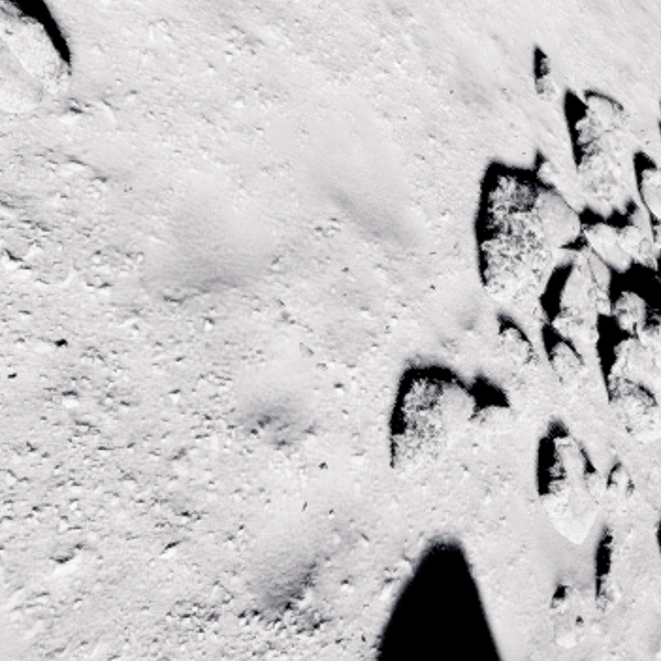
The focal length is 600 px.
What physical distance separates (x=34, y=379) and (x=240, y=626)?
203 cm

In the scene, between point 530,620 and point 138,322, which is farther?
point 530,620

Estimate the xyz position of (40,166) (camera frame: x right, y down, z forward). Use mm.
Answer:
(-1869, -1094, 4001)

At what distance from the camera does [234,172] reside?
4790 millimetres

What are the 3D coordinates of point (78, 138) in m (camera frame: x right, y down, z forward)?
(-1.71, -1.34, 4.16)

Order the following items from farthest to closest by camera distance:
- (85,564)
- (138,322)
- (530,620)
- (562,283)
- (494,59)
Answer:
(494,59), (562,283), (530,620), (138,322), (85,564)

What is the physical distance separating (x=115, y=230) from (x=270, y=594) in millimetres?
2658

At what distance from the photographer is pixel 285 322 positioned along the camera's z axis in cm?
480

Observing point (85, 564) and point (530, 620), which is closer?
point (85, 564)

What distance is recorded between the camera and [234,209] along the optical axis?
4729mm

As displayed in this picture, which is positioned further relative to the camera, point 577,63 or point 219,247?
point 577,63

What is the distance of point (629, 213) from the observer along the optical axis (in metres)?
8.22

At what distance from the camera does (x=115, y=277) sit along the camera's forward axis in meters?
4.15

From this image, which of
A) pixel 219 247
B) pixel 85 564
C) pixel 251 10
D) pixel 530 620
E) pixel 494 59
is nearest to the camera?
pixel 85 564

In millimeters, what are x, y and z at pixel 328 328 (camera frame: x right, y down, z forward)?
(4, -49, 5018)

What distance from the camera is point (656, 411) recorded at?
7.03m

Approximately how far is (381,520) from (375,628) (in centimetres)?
72

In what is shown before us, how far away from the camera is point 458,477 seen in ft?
18.2

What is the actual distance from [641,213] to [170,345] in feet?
23.5

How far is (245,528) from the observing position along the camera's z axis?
14.3ft

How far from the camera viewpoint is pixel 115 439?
399 centimetres

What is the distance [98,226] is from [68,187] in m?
0.32

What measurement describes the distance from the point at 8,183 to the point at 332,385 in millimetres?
2661
